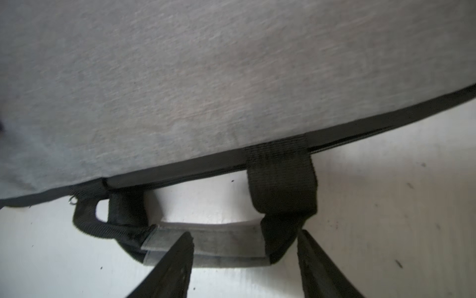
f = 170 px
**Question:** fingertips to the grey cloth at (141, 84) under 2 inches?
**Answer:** no

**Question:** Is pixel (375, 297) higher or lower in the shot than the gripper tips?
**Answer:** lower

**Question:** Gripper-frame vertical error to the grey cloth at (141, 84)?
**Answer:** up 2.9 inches

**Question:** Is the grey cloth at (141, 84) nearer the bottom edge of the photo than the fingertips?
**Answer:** no

